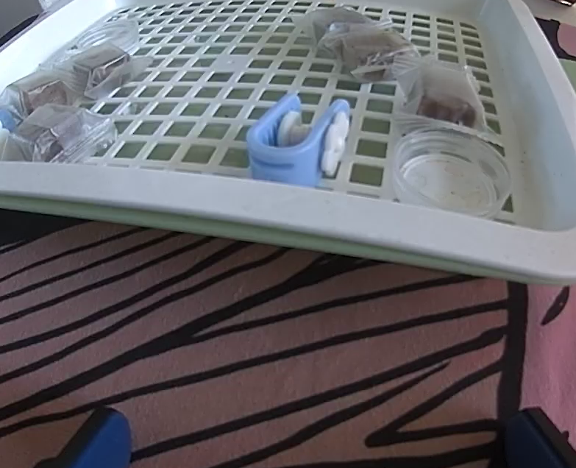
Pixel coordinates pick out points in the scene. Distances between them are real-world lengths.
Please compute the straight-line distance between the spot at pixel (534, 61) and the spot at pixel (200, 97).
=> Estimated: 15.5 cm.
Looking at this photo, what's the depth of the spot at pixel (218, 153)?
=> The camera is 16.8 cm from the spot at pixel (218, 153).
the spot at pixel (200, 97) or the spot at pixel (415, 40) nearer to camera
=> I'd say the spot at pixel (200, 97).
Tell me the distance between the camera and the spot at pixel (534, 61).
=> The depth is 17.6 cm.
From where this photo was taken, how far away is the spot at pixel (7, 112)?
=> I'd estimate 18.0 cm.
Which is farther from the spot the photo was taken from, the spot at pixel (95, 224) or the spot at pixel (374, 266)?
=> The spot at pixel (95, 224), it's more distant.
Estimate the true distance between the spot at pixel (218, 153) and the spot at pixel (374, 266).
=> Roughly 7.2 cm in a straight line.
